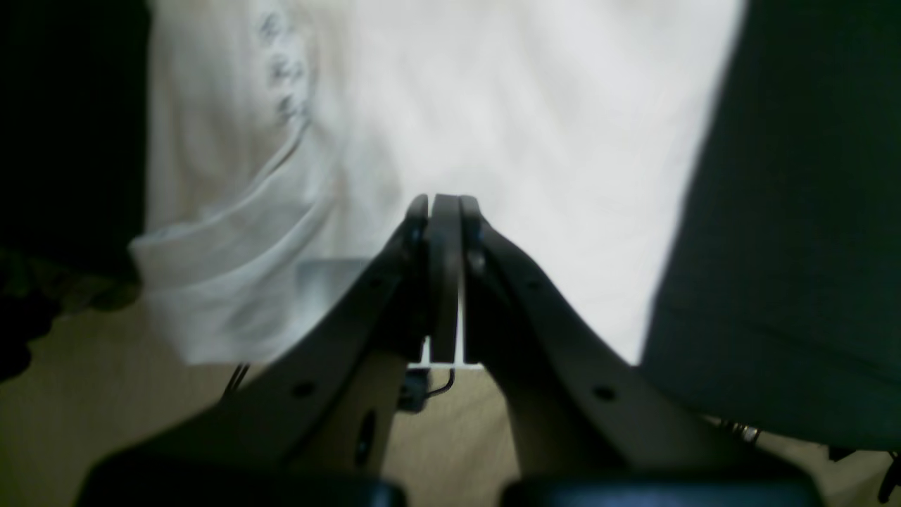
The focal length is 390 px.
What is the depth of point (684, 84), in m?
0.182
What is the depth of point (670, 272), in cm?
20.1
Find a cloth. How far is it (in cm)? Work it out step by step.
Pixel: (339, 106)
Opposite edges: (148, 181), (687, 181)
Size in pixels = 687 - 148 = 539 px
Actual size ≈ 24.9 cm
Distance from the camera = focal length * actual size / size in pixels = 390 * 24.9 / 539 = 18.0 cm
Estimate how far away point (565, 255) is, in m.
0.195
